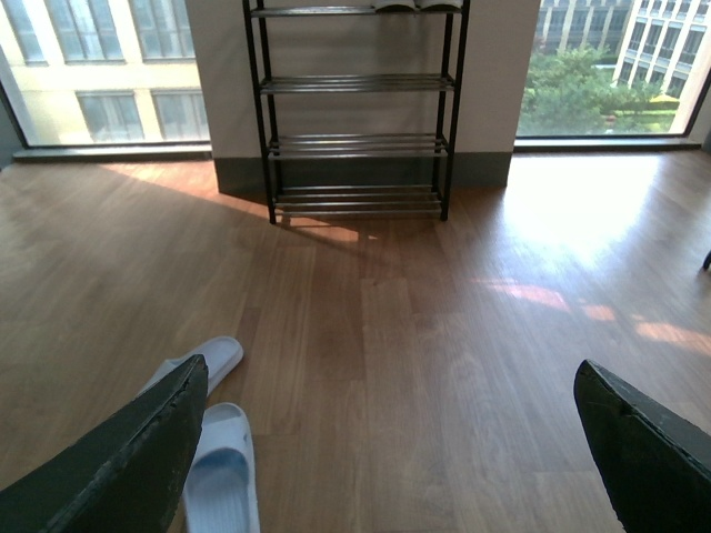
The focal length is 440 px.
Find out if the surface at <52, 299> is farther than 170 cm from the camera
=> no
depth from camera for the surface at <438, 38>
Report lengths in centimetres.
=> about 120.9 cm
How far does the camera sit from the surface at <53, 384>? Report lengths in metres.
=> about 0.751 m
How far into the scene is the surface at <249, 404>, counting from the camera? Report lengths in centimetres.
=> about 71.6 cm
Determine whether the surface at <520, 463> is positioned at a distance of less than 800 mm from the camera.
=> yes
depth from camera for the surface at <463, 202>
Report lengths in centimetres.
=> about 136.1 cm
